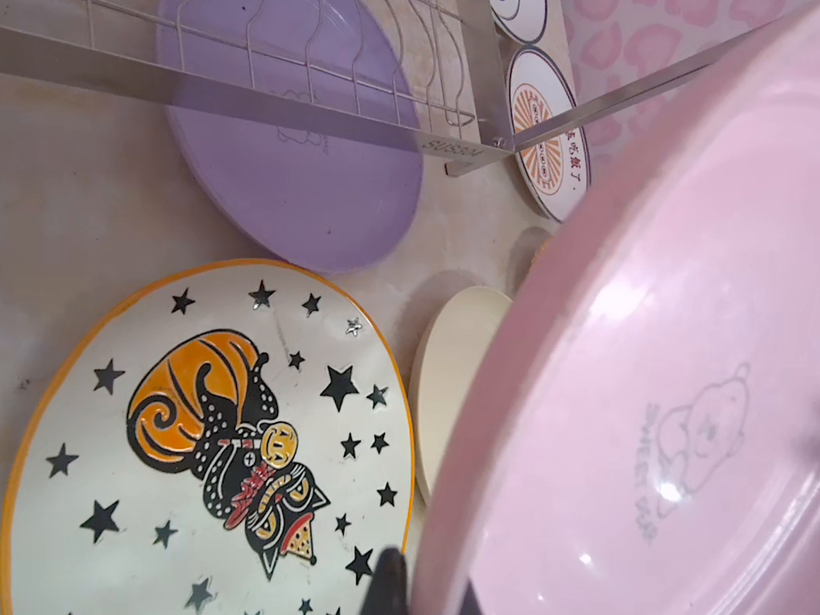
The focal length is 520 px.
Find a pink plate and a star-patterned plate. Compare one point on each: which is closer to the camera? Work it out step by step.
Pink plate: at (742, 345), depth ≈ 13.5 cm
Star-patterned plate: at (211, 489), depth ≈ 25.4 cm
Compare the depths: 13.5 < 25.4
Closer: pink plate
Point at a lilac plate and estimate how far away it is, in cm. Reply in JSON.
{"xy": [320, 196], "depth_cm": 34.3}
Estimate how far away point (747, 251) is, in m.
0.12
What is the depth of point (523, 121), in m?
0.59
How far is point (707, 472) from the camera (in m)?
0.15
